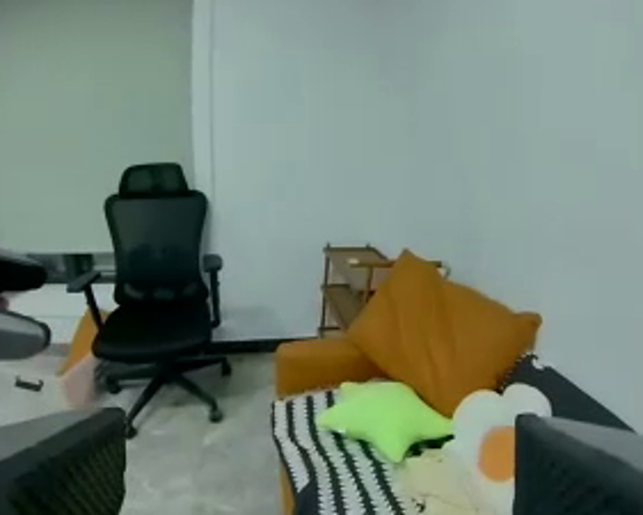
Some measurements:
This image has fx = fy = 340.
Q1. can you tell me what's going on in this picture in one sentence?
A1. it's a room with pale walls, a black office chair on the left and an orange sofa on the right piled with cushions and a patterned blanket.

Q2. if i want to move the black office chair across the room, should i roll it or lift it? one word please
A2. roll

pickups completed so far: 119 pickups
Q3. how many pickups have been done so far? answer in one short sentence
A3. 119 pickups have been done so far.

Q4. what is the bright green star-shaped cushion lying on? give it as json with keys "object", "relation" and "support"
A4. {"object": "green star-shaped cushion", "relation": "on", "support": "black and white striped blanket"}

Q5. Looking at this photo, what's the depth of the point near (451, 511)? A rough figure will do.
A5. 0.7 m

